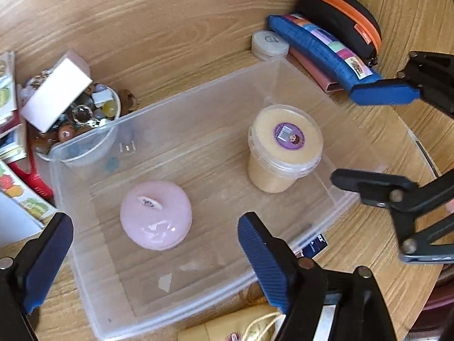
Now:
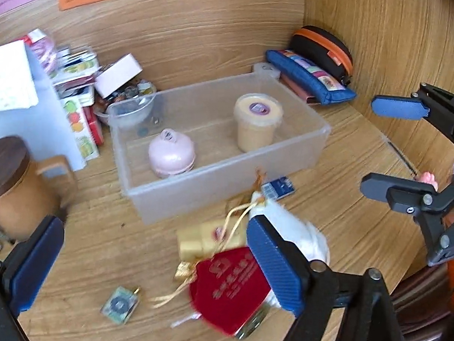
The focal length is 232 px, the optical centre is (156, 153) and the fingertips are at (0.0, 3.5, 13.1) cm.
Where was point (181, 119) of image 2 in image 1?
[163, 139]
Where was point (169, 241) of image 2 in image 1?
[169, 338]
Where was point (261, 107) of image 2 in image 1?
[291, 132]
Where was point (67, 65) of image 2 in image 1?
out of view
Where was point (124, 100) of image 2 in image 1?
[73, 137]
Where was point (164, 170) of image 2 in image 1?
[151, 248]
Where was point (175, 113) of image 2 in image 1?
[154, 133]
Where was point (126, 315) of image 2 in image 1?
out of view
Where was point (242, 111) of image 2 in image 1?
[264, 146]
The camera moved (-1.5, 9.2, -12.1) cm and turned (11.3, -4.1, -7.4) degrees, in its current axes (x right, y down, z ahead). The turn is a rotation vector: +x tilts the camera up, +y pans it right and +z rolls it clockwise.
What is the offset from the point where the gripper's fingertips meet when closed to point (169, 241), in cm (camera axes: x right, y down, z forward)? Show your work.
Same point in image 1: (169, 338)
Lens distortion: too large to triangulate
Estimated depth ≈ 24.1 cm
Right of the camera ≈ 1.4 cm
Down from the camera ≈ 9.6 cm
From the fingertips = (right, down, depth) − fingertips = (1.4, 9.6, 24.1) − (0.0, 3.5, 13.1) = (1.4, 6.1, 11.0) cm
Between the fingers? no
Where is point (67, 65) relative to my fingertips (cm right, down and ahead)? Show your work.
Same point in image 1: out of view, so can't triangulate
Estimated depth ≈ 28.8 cm
Right of the camera ≈ -12.4 cm
Down from the camera ≈ -12.2 cm
From the fingertips = (right, down, depth) − fingertips = (-12.4, -12.2, 28.8) − (0.0, 3.5, 13.1) = (-12.4, -15.7, 15.7) cm
Between the fingers? no
